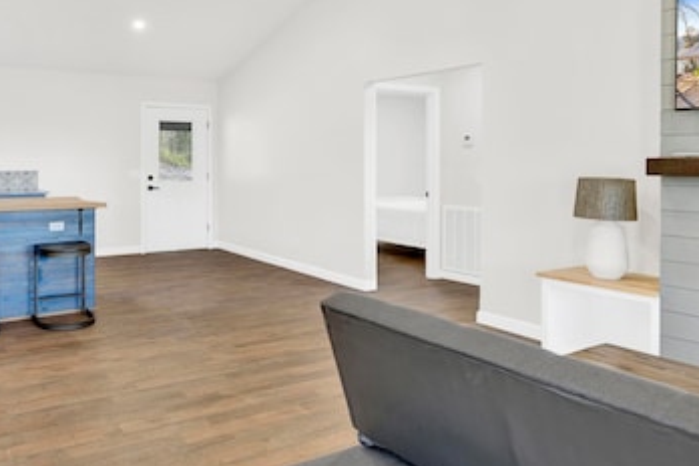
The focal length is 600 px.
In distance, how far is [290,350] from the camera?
434 cm

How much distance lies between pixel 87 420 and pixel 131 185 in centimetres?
550

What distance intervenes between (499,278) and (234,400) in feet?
8.46

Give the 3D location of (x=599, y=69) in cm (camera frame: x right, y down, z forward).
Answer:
(164, -113, 438)

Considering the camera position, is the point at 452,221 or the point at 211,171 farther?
the point at 211,171

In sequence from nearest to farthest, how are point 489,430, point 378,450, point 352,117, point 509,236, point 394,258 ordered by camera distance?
point 489,430 < point 378,450 < point 509,236 < point 352,117 < point 394,258

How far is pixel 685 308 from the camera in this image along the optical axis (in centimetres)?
388

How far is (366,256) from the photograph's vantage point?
6.36 meters

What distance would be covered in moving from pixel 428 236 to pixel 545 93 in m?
2.87

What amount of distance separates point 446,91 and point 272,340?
4078 millimetres

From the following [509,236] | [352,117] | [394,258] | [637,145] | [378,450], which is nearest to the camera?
[378,450]

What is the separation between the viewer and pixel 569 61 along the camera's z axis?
453cm

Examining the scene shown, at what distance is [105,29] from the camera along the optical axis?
636 centimetres

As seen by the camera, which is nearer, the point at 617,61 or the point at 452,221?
the point at 617,61

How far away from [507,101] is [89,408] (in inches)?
146

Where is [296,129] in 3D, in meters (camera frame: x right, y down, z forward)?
(-0.66, -1.24, 7.11)

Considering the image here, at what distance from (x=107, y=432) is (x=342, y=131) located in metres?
4.24

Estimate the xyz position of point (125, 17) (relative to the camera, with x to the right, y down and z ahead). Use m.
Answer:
(-2.49, -2.40, 6.20)

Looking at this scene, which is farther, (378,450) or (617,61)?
(617,61)

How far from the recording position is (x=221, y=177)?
8.71 m

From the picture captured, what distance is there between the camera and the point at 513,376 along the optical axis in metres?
1.51

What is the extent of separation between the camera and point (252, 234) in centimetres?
810

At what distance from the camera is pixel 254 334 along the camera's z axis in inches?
184
